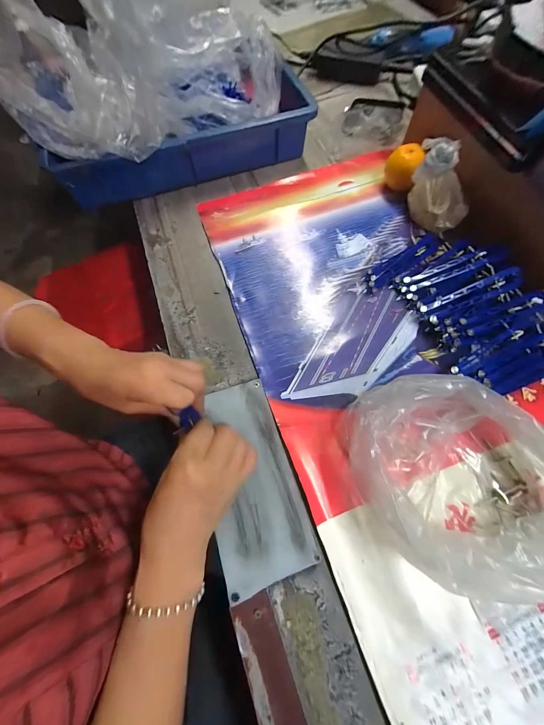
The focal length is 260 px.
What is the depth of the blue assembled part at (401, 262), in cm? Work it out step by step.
Edge pixels: (366, 288), (437, 237)
Physical span: about 12.6 cm
Apparent span = sqrt((437 - 366)^2 + (288 - 237)^2) = 87 px
Distance from the camera = focal length * physical span / apparent span = 260 * 12.6 / 87 = 37.7 cm
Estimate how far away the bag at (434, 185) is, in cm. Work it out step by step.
Edge pixels: (428, 139), (441, 233)
Physical span: about 13.4 cm
Apparent span = sqrt((441 - 428)^2 + (233 - 139)^2) = 95 px
Distance from the camera = focal length * physical span / apparent span = 260 * 13.4 / 95 = 36.7 cm
